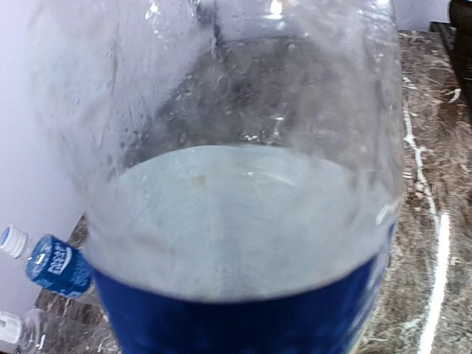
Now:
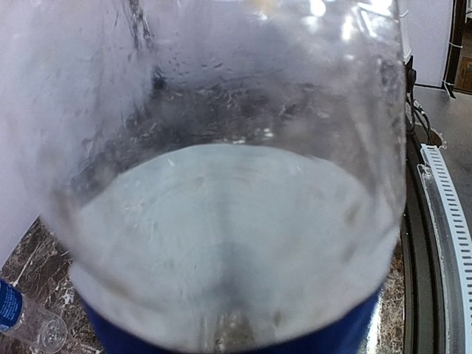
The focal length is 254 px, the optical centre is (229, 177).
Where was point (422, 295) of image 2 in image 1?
out of view
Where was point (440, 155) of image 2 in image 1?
out of view
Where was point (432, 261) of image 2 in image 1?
out of view
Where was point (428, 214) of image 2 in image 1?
out of view
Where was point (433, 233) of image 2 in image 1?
out of view
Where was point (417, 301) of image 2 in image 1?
out of view
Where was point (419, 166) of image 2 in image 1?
out of view
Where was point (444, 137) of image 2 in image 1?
out of view
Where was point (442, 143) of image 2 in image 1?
out of view
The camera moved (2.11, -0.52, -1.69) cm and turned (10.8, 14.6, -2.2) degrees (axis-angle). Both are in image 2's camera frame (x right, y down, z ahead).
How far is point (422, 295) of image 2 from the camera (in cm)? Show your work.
Same point in image 1: out of view, so can't triangulate
Estimated depth ≈ 22.3 cm
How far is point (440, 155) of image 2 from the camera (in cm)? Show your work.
Same point in image 1: out of view, so can't triangulate
Estimated depth ≈ 37.7 cm
